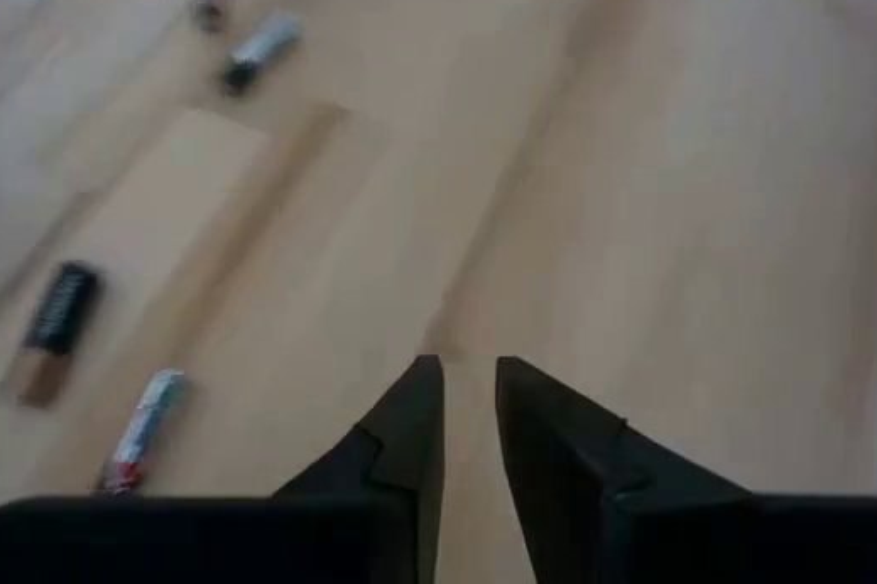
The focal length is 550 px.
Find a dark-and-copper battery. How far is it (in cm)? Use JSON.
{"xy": [59, 321], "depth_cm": 17.8}
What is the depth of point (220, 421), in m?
0.18
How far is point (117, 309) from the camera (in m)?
0.19
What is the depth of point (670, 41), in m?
0.24
